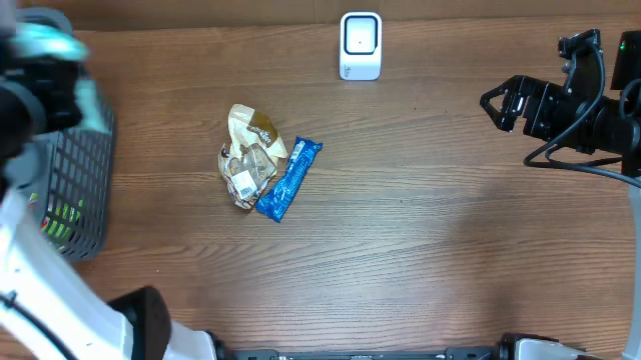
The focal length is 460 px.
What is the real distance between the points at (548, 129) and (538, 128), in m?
0.02
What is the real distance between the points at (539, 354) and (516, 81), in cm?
35.9
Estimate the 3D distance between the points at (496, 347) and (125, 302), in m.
0.55
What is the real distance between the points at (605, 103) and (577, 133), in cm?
4.1
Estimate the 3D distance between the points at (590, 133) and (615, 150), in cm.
7.8
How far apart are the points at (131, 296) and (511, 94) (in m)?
0.48
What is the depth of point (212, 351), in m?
0.69
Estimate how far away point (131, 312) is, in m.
0.46
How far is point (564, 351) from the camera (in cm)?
56.4
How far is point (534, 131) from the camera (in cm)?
54.2
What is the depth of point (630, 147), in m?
0.41
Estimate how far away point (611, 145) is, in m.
0.43
